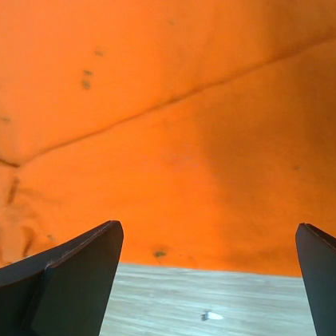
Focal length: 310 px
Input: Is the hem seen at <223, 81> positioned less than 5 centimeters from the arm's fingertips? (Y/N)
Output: N
